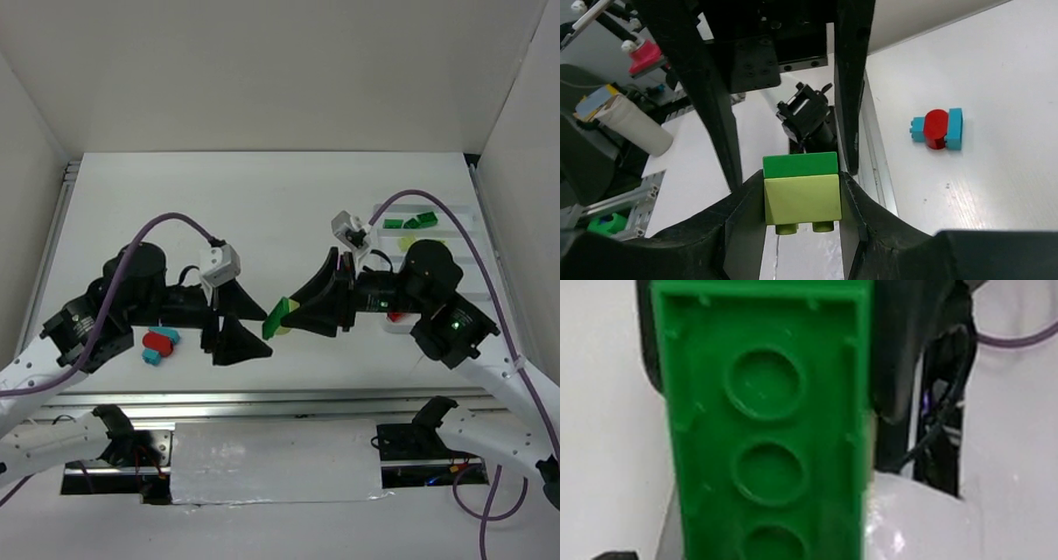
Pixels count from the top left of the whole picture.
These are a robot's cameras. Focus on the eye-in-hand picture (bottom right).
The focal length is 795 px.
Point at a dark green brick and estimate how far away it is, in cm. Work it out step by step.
Pixel: (766, 452)
Opposite edges: (671, 432), (871, 432)
Span in pixels = 871 − 671 = 200 px
True span ≈ 3.2 cm
Depth = focal length × true span ÷ span in pixels = 795 × 3.2 ÷ 200 = 12.7 cm
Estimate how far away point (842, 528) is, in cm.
13.7
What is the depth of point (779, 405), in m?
0.126
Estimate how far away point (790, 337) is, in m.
0.120
